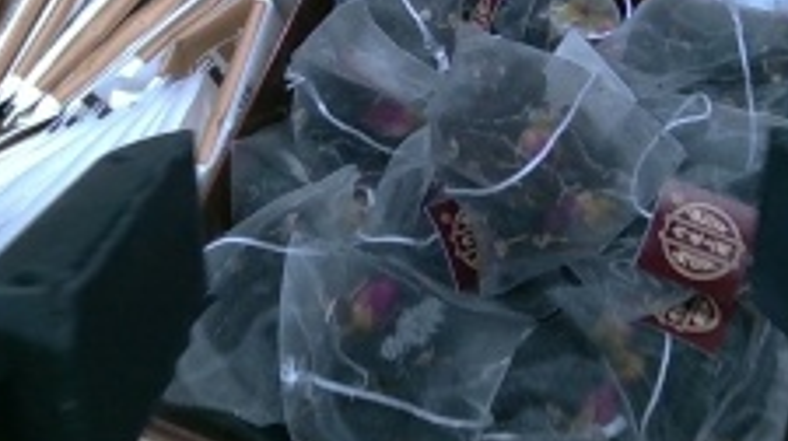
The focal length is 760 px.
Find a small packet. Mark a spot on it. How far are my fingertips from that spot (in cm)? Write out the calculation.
Where the fingertips would meet: pixel (472, 159), depth ≈ 11.2 cm
Small packet: pixel (394, 348), depth ≈ 15.4 cm
Forward = object depth - fingertip depth = 15.4 - 11.2 = 4.2 cm
Right of the fingertips ≈ -1.2 cm
Down from the fingertips ≈ 4.1 cm
Distance = √(forward² + right² + down²) = √(4.2² + (-1.2)² + 4.1²) = 6.0 cm
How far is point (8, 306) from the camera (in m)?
0.061
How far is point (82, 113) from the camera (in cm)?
18.1
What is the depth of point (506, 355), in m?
0.154
